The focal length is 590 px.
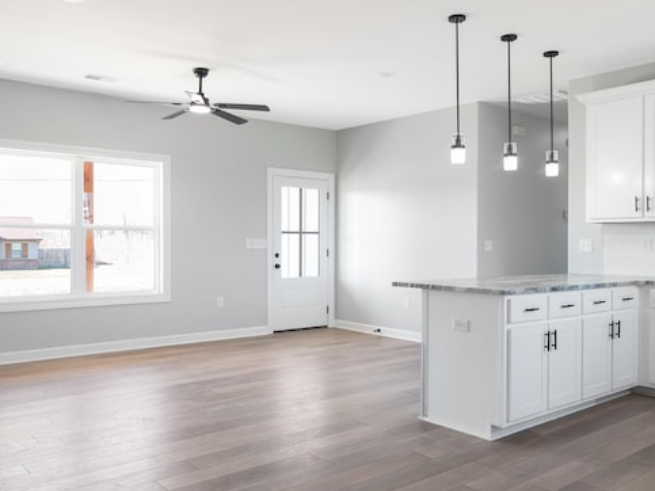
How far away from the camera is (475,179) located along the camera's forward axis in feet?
21.1

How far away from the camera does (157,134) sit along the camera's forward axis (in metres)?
6.52

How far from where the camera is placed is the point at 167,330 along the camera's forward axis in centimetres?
661

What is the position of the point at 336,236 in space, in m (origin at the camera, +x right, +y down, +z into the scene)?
(0.13, -0.12, 8.13)

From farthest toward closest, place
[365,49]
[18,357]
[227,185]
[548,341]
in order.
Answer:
[227,185]
[18,357]
[365,49]
[548,341]

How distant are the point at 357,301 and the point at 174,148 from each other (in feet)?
9.98

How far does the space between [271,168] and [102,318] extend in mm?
2735

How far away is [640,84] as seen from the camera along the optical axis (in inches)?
183

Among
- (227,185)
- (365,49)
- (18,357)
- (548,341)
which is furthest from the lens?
(227,185)

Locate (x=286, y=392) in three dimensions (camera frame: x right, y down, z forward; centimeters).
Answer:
(-31, 112, 453)

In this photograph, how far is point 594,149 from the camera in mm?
4986

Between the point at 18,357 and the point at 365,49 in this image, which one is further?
the point at 18,357

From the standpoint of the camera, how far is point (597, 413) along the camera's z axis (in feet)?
13.3

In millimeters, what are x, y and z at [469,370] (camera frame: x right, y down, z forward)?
(853, 752, 3564)

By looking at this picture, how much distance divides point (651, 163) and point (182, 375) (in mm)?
4205

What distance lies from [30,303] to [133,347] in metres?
1.15

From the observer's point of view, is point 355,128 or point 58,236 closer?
point 58,236

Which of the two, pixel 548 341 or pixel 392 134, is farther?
pixel 392 134

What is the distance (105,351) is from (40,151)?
2127 mm

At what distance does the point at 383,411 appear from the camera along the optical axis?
4.04 meters

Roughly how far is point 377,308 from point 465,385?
393 cm

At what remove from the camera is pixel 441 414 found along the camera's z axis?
374cm

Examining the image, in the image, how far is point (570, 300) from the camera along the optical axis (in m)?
3.87
